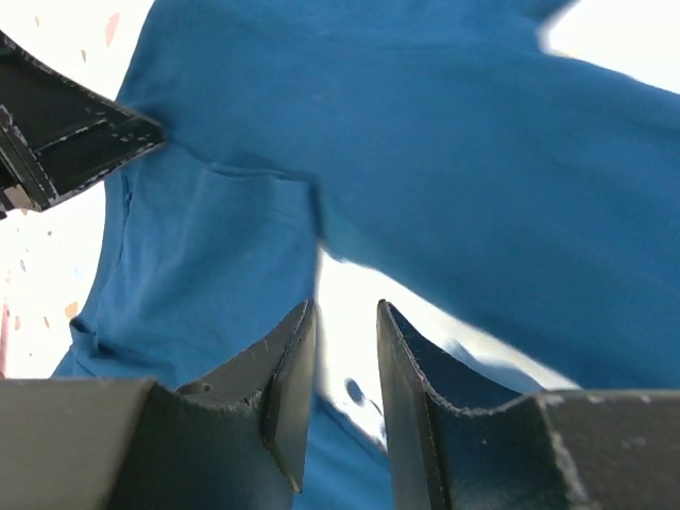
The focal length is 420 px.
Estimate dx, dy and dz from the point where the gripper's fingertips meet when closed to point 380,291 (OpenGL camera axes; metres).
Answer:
(0.017, 0.003, -0.053)

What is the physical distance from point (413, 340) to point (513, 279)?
3.33 inches

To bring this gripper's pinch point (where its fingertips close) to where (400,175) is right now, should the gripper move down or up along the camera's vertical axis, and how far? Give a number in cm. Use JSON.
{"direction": "up", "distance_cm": 5.7}

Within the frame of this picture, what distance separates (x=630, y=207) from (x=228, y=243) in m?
0.197

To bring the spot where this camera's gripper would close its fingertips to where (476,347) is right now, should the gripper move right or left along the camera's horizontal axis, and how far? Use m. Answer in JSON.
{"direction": "right", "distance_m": 0.058}

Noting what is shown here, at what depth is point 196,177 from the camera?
25.1 cm

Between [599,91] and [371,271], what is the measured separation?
117 mm

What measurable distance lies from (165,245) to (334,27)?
0.554 ft

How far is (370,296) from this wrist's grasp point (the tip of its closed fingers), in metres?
0.058

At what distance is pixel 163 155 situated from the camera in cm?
26.2

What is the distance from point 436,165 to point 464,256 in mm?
41

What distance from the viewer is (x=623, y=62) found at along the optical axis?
149 mm

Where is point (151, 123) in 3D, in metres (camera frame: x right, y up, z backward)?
(-0.115, 0.081, -0.242)

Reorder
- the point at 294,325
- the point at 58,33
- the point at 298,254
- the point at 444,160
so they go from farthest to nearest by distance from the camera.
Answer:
the point at 58,33 > the point at 298,254 > the point at 444,160 > the point at 294,325

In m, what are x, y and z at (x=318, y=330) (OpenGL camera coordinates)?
(-0.016, -0.037, -0.224)

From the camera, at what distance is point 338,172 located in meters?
0.205

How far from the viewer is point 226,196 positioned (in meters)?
0.240

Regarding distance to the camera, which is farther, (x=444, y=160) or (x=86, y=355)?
(x=86, y=355)

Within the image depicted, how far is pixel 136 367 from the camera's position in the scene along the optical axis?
0.959 ft

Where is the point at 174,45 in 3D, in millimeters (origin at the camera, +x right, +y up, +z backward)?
(-103, 129, -246)

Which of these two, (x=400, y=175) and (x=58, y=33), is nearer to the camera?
(x=400, y=175)

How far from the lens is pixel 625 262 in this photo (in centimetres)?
15.1

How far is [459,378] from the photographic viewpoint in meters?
0.080

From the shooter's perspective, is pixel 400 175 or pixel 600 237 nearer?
pixel 600 237

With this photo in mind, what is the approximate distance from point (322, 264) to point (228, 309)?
7.3 centimetres

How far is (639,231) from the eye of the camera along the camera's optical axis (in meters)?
0.149

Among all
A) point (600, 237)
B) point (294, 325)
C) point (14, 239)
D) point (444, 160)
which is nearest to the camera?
point (294, 325)
